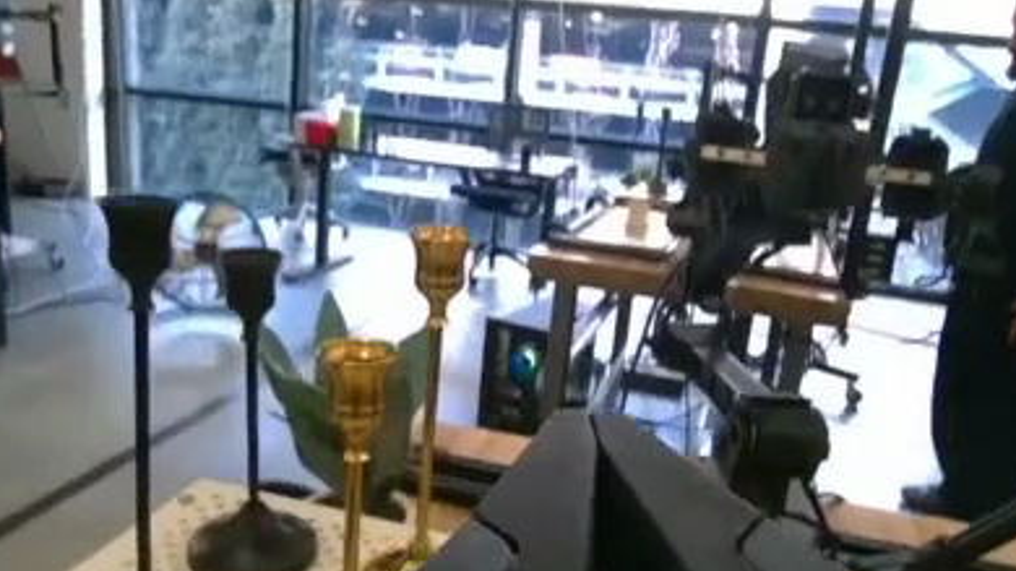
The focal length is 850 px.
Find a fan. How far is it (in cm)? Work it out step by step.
Pixel: (194, 298)
Endpoints: (193, 312), (231, 198)
Size in pixels = sqrt((231 - 193)^2 + (312 - 198)^2) = 120 px
Physical size ≈ 65.5 cm
Distance = focal length * physical size / size in pixels = 850 * 65.5 / 120 = 464.0 cm
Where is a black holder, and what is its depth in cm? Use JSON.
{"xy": [254, 548], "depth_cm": 45.0}
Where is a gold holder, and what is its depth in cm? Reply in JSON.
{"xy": [358, 355], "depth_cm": 33.3}
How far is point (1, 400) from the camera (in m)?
3.16
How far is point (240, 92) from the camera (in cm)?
526.2
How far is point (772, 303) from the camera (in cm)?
205.2
